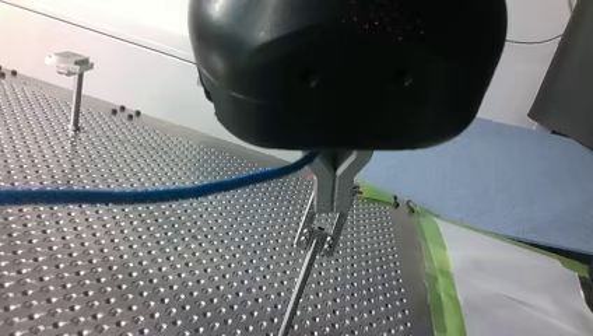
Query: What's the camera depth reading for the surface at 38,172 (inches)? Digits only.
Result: 20.2
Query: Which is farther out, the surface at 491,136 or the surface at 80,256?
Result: surface at 491,136
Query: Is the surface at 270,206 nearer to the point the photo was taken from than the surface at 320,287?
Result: no
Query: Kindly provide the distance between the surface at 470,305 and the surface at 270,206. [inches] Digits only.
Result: 11.6
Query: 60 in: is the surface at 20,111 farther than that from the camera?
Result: no
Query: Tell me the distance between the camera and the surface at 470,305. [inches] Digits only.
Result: 21.1
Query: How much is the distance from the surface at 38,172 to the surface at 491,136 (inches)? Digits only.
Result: 40.0
